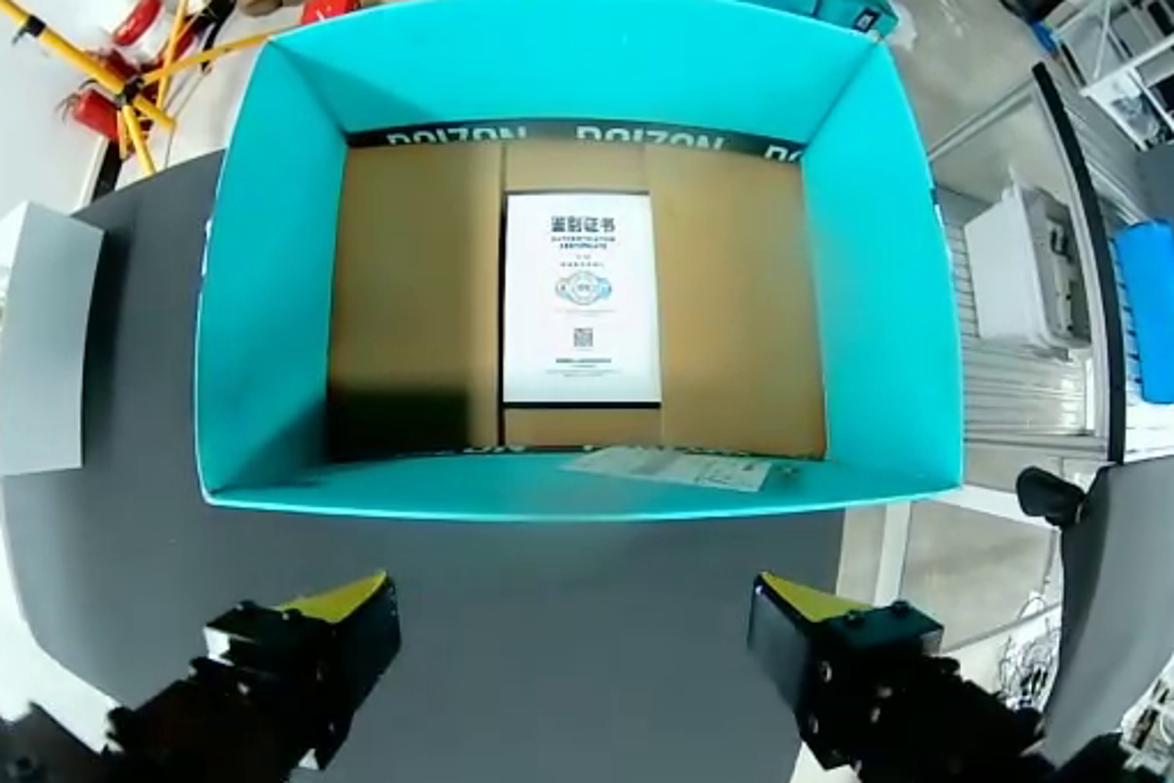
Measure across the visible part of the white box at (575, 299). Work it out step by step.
True span ≈ 11.2 cm
Edge pixels: (504, 299), (655, 299)
Apparent span = 655 - 504 = 151 px
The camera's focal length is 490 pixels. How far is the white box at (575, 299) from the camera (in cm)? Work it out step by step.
Distance from the camera = focal length × true span / apparent span = 490 × 11.2 / 151 = 36.3 cm
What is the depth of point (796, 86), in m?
0.255
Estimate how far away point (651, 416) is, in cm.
35.0
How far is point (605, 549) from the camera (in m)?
0.350
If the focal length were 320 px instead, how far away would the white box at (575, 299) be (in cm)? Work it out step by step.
Distance from the camera = focal length × true span / apparent span = 320 × 11.2 / 151 = 23.7 cm
